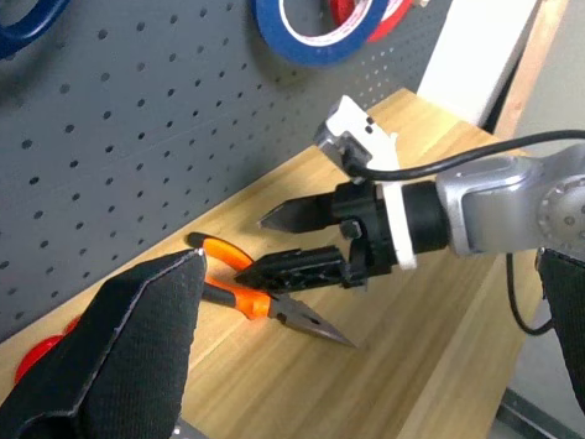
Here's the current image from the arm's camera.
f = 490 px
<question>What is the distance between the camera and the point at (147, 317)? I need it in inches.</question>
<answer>3.1 in</answer>
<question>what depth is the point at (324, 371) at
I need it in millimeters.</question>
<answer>344 mm</answer>
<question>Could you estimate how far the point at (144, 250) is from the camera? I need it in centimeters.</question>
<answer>39.6 cm</answer>
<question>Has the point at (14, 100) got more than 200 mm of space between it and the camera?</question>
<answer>Yes</answer>
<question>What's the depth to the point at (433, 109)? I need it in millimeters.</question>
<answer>664 mm</answer>
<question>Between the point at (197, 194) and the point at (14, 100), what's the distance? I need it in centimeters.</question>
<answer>17.7 cm</answer>
